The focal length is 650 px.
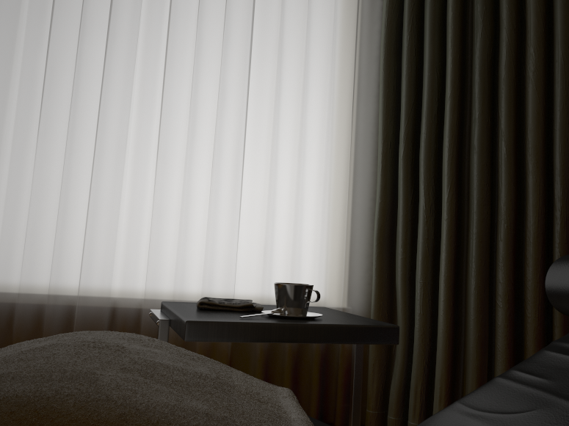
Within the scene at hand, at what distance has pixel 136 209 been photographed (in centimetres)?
248

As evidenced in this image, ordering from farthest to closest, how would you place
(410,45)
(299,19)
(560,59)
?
(299,19)
(410,45)
(560,59)

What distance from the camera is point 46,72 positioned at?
8.04ft

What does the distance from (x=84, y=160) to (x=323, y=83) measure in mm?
985

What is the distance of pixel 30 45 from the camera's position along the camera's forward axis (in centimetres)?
246

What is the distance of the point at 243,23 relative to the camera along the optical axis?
2.58 meters

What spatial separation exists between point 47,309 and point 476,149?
1637mm

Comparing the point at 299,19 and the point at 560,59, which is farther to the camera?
the point at 299,19

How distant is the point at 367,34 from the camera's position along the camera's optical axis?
104 inches

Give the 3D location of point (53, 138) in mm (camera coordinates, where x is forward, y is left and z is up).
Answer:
(2463, 868, 283)

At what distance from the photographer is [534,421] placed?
1062 millimetres

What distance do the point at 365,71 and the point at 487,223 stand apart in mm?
827

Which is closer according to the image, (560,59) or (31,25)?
(560,59)

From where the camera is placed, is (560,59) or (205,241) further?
(205,241)

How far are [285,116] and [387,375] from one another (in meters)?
1.07

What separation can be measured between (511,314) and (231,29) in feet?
4.92

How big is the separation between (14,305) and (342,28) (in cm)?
166

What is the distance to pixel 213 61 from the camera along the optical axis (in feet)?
8.44

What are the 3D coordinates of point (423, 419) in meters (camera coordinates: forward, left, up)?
(2.29, -0.49, -0.72)

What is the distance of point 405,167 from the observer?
2422 mm

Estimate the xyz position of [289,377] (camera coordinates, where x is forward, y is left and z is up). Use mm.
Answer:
(2492, -21, -622)

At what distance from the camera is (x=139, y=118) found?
251 cm

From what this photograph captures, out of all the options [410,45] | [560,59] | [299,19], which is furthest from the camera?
[299,19]
